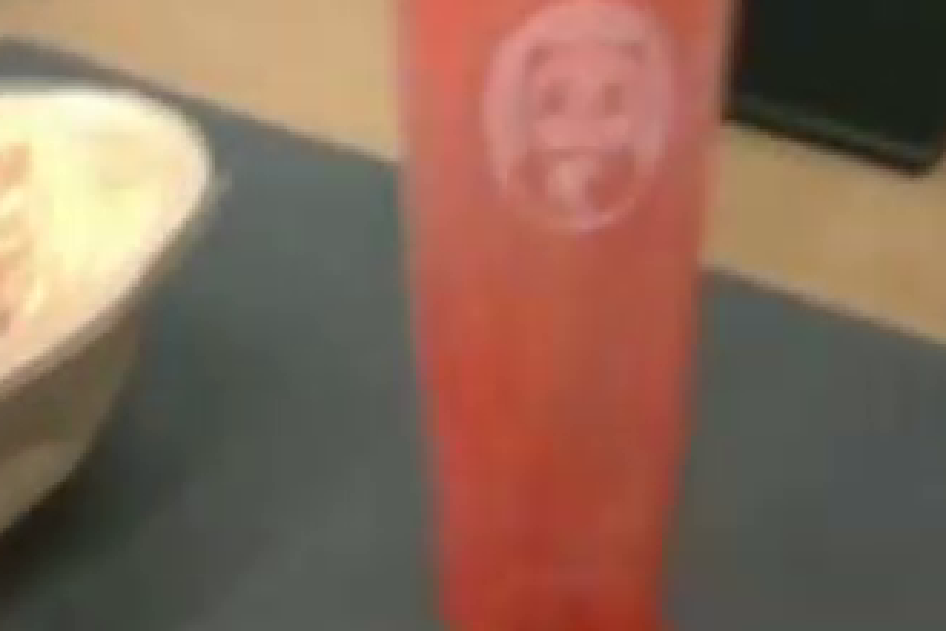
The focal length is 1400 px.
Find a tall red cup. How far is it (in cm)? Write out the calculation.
Position in the image: (560, 291)
Opposite edges: (401, 207), (707, 223)
Size in pixels = sqrt((707 - 401)^2 + (223 - 207)^2) = 306 px
True size ≈ 6.5 cm
Depth = focal length * true size / size in pixels = 1400 * 6.5 / 306 = 29.7 cm
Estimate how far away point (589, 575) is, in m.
0.320
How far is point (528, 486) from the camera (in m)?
0.311
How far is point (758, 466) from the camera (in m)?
0.413
